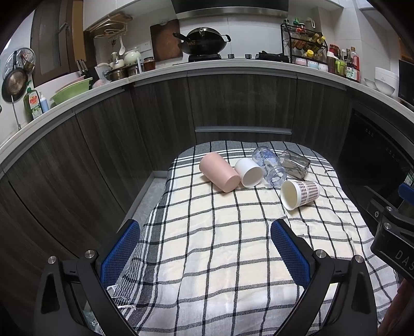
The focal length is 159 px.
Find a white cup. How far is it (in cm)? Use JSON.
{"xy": [248, 172], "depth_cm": 40.0}
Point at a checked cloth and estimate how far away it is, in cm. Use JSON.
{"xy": [207, 258], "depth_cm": 28.2}
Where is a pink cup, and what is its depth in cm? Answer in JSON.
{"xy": [219, 171], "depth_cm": 40.8}
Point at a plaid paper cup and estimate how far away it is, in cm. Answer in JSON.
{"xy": [300, 194], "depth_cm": 31.4}
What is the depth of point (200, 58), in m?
0.815
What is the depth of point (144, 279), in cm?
23.9
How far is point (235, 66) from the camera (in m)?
0.639
